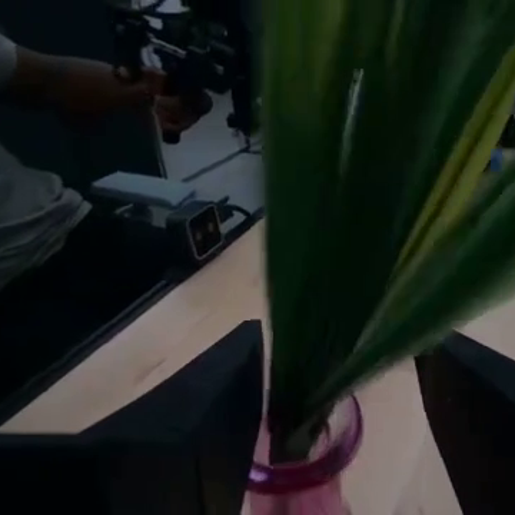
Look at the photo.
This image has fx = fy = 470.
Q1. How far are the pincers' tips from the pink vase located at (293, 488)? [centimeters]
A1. It measures 3.4 cm.

